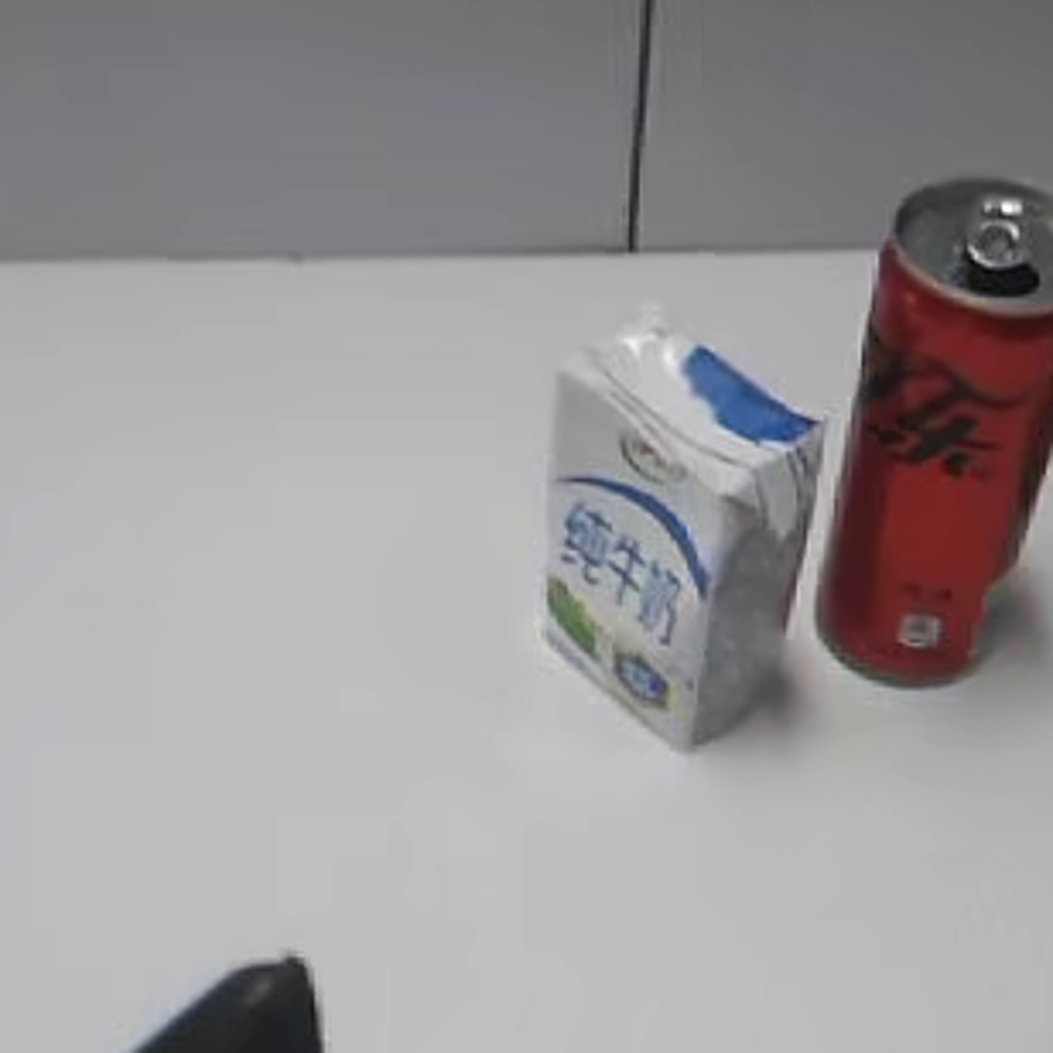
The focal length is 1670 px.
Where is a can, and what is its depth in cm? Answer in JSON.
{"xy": [993, 268], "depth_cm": 40.7}
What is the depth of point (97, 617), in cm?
48.8
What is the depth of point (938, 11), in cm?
58.1
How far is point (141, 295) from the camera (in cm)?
58.7
